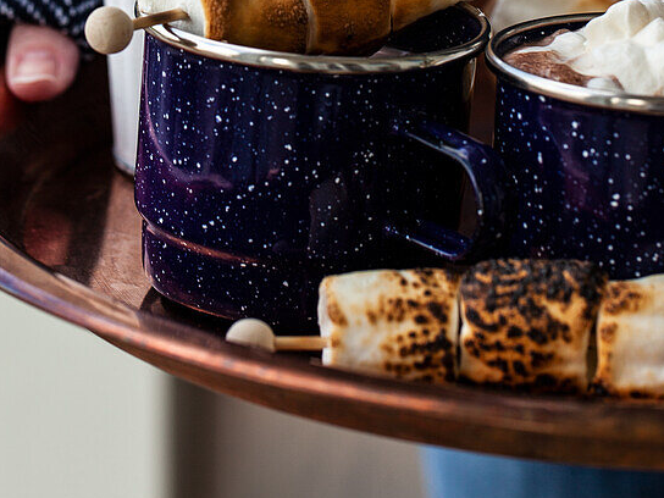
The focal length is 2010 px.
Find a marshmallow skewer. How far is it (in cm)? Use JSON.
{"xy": [529, 328], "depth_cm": 46.3}
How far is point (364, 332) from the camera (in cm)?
46.8
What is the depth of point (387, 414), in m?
0.44
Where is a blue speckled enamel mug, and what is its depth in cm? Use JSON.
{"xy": [306, 166], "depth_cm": 49.1}
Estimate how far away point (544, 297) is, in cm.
46.7
